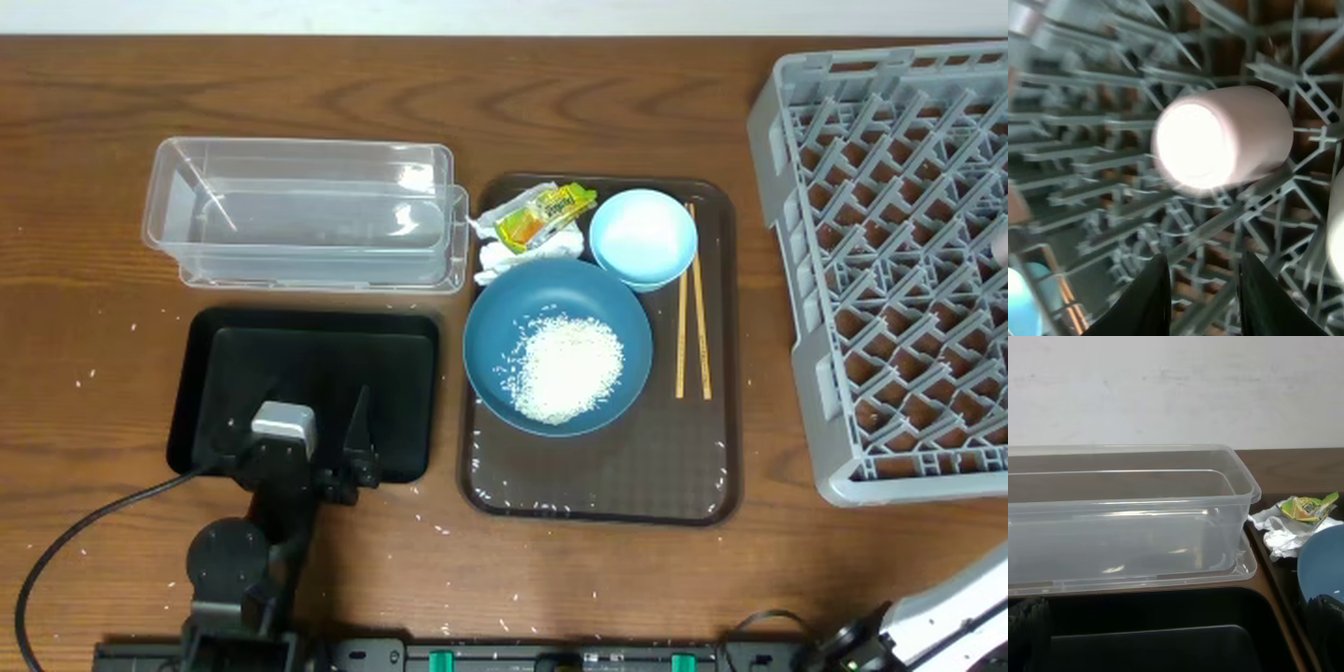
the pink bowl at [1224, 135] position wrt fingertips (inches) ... 0.5 to the right; 0.7 up; 3.4 forward
